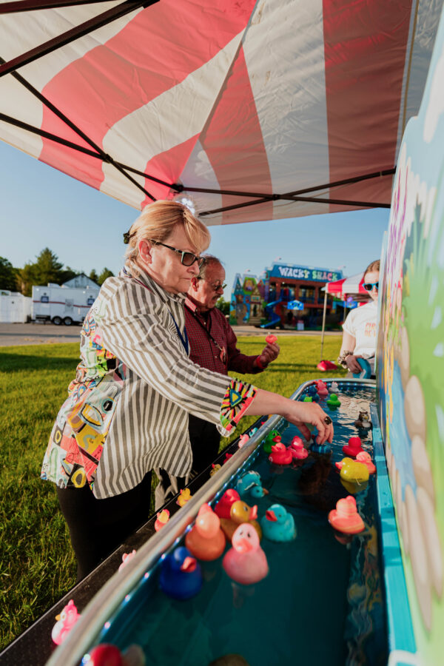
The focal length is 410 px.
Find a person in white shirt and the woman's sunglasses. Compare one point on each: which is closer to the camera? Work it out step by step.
Person in white shirt: at (361, 325), depth ≈ 230.0 cm
Woman's sunglasses: at (183, 254), depth ≈ 107.0 cm
Depths: 107.0 < 230.0
Answer: woman's sunglasses
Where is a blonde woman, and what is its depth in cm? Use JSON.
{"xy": [142, 388], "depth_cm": 102.5}
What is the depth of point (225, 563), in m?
0.680
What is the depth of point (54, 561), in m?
1.465
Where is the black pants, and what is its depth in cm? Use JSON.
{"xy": [102, 521], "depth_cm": 109.3}
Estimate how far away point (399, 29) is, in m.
1.470
